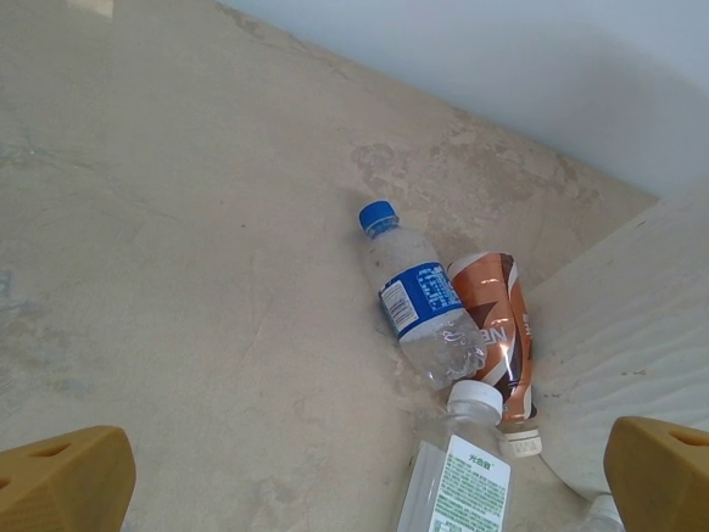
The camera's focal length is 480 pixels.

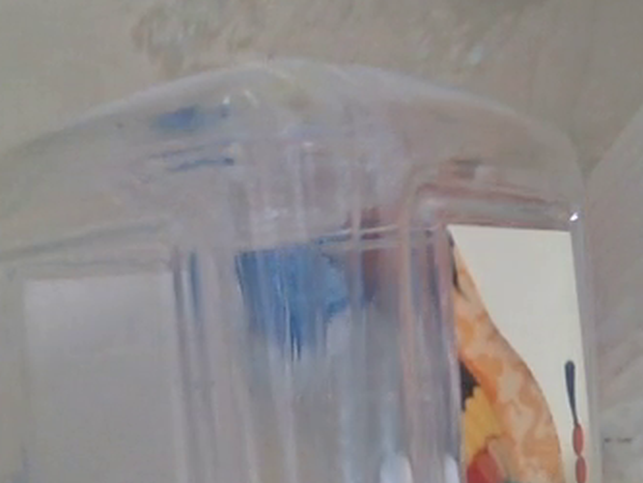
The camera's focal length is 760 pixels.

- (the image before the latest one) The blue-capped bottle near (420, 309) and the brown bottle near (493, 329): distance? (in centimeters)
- Looks like 6.9cm.
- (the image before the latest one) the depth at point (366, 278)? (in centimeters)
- 40.4cm or so.
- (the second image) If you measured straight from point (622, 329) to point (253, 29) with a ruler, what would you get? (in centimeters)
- 23.4cm or so.
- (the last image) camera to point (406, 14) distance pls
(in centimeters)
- The camera is 41.6cm from point (406, 14).
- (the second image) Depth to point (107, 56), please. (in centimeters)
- Somewhere near 36.3cm.
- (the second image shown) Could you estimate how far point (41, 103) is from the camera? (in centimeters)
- Its depth is about 34.3cm.
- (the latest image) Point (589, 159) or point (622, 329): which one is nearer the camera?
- That's point (622, 329).
